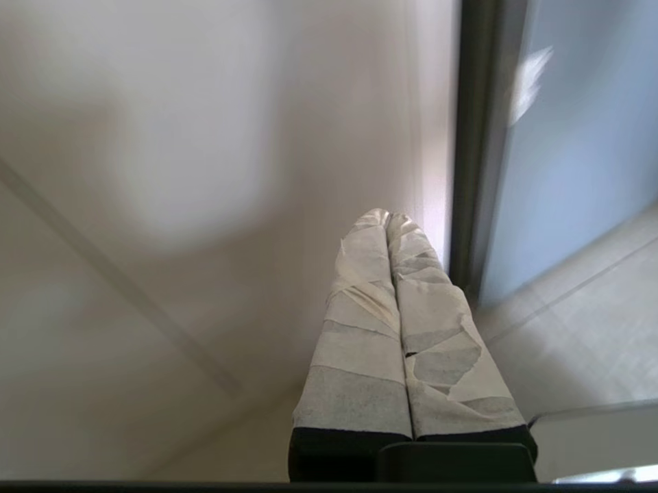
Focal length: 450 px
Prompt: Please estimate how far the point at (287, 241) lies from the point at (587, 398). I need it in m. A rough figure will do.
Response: 0.75 metres or so.

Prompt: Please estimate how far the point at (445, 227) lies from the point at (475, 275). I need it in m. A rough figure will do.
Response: 0.16 metres or so.

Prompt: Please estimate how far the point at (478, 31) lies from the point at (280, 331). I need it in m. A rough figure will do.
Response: 0.61 metres or so.

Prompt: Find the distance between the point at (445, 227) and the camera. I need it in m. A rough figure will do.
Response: Roughly 0.92 metres.

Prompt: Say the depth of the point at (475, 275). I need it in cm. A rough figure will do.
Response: It's 101 centimetres away.

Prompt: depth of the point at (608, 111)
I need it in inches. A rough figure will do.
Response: 30 inches or so.

